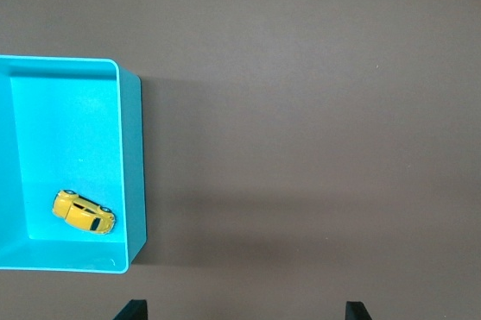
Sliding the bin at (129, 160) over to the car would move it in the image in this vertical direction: down.
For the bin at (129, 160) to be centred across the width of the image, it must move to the right.
